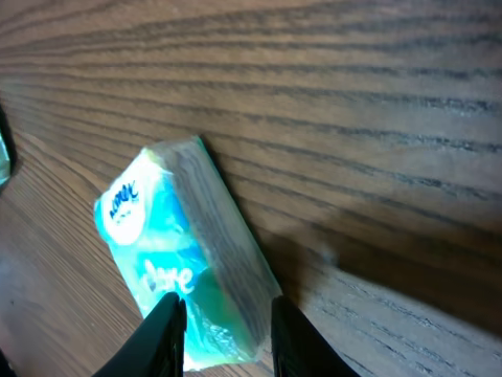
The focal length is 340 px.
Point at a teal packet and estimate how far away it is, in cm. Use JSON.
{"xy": [173, 229], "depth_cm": 10.3}
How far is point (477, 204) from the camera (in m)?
0.077
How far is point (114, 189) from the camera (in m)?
0.121
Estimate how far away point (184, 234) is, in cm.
10.2
